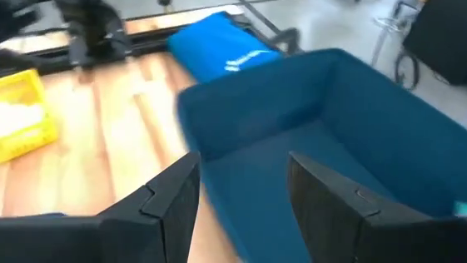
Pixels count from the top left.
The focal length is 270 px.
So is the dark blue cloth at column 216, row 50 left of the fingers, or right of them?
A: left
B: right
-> A
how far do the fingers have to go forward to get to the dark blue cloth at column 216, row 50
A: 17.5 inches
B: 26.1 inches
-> A
